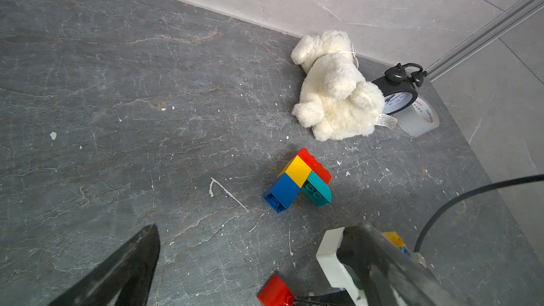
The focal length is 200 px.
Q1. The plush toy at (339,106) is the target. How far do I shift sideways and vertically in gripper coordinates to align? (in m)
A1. Aligning the claw with the plush toy at (339,106) in the gripper frame takes 0.152 metres right and 0.050 metres down.

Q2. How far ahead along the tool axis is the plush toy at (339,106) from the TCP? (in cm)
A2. Roughly 27.8 centimetres ahead of the tips.

